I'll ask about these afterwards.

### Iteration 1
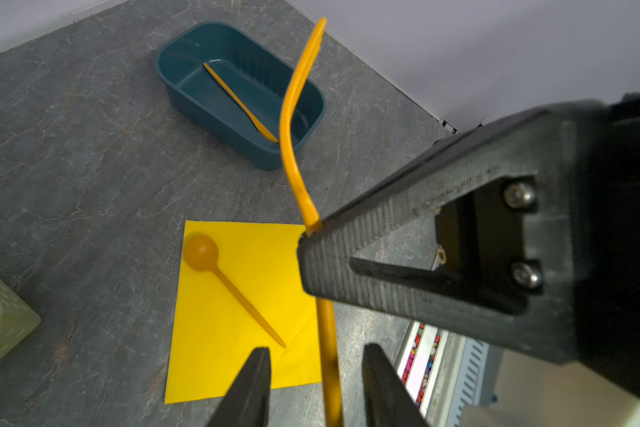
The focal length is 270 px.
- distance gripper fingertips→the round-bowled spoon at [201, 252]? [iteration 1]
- roughly 29.1 cm

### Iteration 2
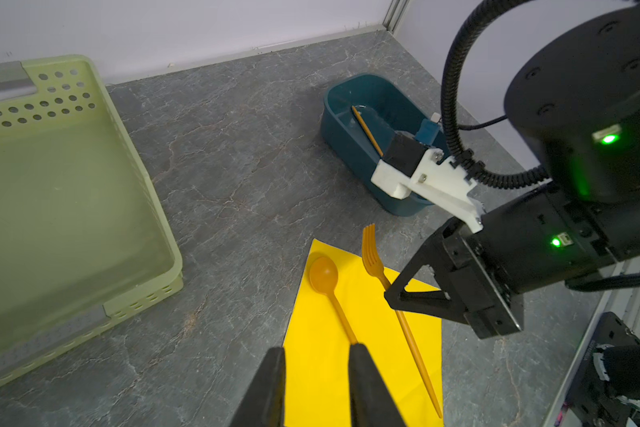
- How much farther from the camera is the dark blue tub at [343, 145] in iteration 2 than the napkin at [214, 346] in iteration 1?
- 10.8 cm

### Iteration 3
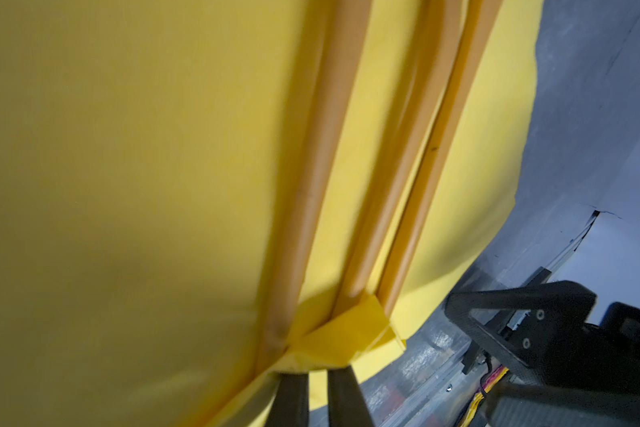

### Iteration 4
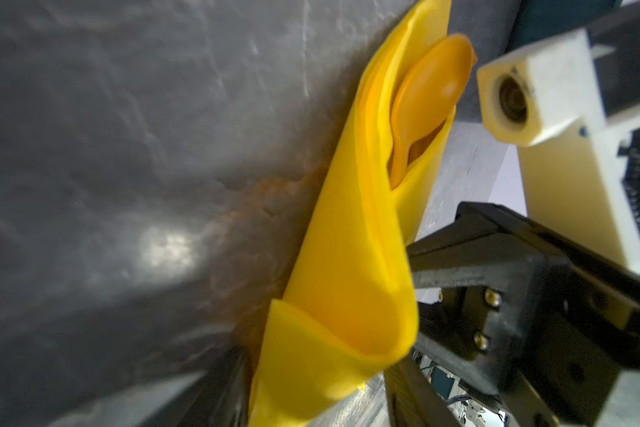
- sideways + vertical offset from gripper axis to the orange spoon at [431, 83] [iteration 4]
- 5.2 cm to the right; 8.0 cm up
